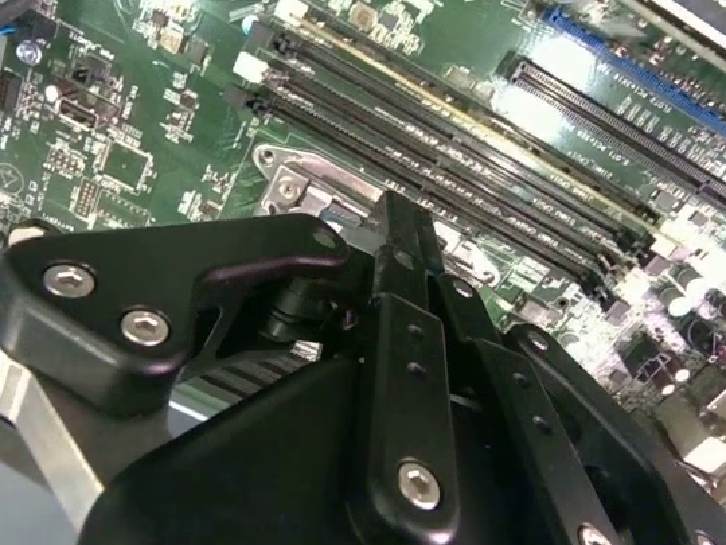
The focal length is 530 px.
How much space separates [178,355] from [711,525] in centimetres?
8.6

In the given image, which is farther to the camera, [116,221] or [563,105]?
[116,221]

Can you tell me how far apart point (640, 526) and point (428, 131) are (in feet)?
0.43

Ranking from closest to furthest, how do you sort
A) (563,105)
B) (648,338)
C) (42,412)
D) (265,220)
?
1. (42,412)
2. (265,220)
3. (563,105)
4. (648,338)

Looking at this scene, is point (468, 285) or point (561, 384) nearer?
point (561, 384)

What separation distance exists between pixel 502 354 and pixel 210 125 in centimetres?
13.8

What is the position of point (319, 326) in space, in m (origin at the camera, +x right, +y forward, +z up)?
(-0.009, 0.111, -0.011)

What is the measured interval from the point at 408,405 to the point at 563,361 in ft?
0.18

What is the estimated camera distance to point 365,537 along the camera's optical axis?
6.2 cm

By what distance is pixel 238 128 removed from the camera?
0.19m

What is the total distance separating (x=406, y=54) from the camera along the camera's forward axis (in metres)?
0.17

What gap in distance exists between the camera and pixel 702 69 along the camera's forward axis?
112 millimetres

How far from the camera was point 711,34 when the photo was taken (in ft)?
0.33

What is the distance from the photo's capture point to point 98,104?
187 mm

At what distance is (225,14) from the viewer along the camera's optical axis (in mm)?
171

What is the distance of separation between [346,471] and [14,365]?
45 millimetres

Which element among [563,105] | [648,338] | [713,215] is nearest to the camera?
[563,105]

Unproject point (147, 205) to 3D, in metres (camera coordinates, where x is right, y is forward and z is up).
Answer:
(-0.084, 0.205, 0.026)

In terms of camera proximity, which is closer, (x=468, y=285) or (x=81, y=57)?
(x=468, y=285)

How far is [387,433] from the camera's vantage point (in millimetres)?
69

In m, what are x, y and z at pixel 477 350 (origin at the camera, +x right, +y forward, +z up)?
(0.021, 0.100, -0.015)

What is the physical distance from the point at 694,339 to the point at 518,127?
0.11m

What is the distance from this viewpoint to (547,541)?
0.07m
